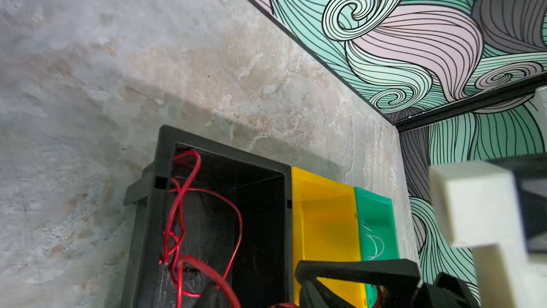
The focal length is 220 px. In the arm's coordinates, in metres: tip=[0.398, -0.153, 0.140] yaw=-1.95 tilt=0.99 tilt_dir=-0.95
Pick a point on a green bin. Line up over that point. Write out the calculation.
Green bin: at (374, 208)
Where the gripper would land: (160, 268)
Offset right in the image ≈ 0.306 m
Offset up in the image ≈ 0.065 m
Image right, in the arm's axes = (cos(yaw), sin(yaw)) = (cos(-1.95), sin(-1.95)) = (-0.370, -0.929)
Image up, in the arm's axes = (-sin(yaw), cos(yaw)) = (0.929, -0.370)
Move = offset right × image right + offset up × image up = 0.306 × (-0.370, -0.929) + 0.065 × (0.929, -0.370) = (-0.053, -0.308) m
New position = tip + move = (0.398, -0.153) + (-0.053, -0.308) = (0.345, -0.461) m
Length of the move = √((-0.053)² + (-0.308)²) = 0.313 m
Already lined up (within 0.02 m)? 0.313 ≥ 0.02, so no
